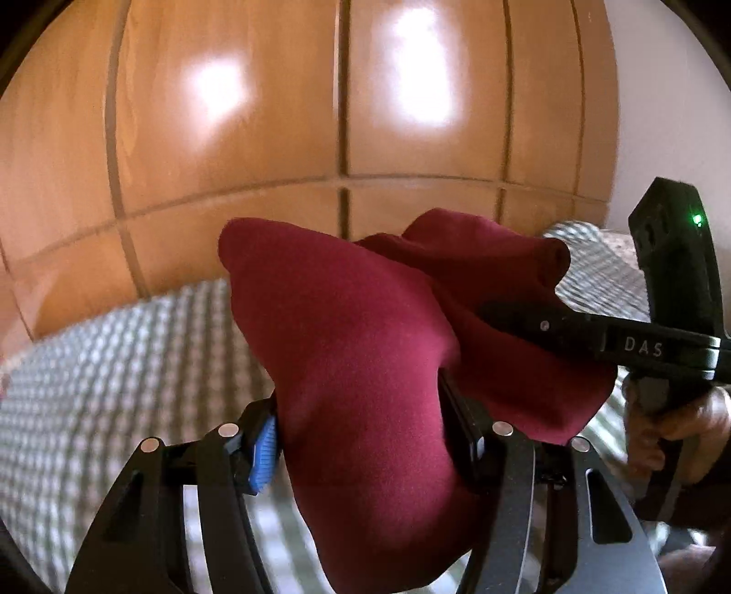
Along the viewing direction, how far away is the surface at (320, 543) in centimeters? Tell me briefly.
Close to 6.8cm.
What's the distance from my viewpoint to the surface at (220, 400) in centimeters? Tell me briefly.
Maybe 22.5cm.
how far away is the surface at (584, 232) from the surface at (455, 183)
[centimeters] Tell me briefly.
approx 49.0cm
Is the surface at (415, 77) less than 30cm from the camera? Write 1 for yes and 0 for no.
0
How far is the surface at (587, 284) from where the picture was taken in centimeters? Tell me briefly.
I'd estimate 46.6cm.
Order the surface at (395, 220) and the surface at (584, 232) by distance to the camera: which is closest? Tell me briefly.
The surface at (395, 220) is the nearer one.
